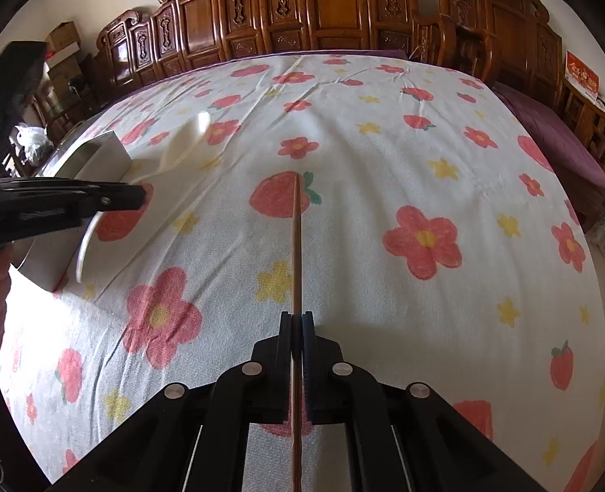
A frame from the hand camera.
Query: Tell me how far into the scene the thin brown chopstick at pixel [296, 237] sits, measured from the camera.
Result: 15.6 cm
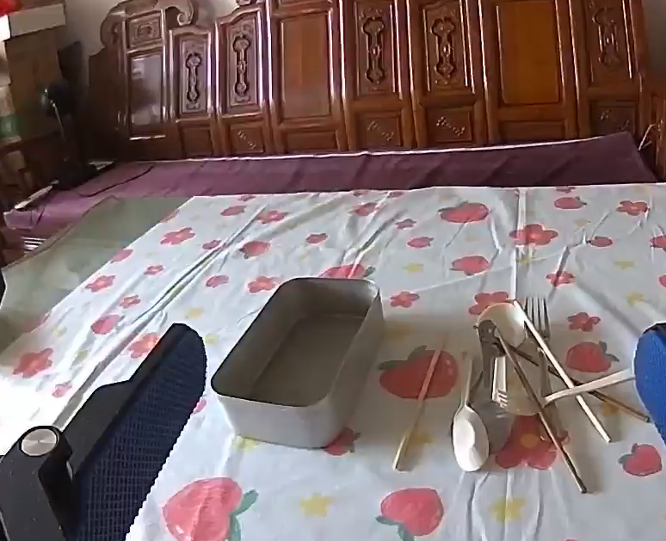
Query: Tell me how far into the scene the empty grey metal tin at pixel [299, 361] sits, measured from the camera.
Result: 57.5 cm
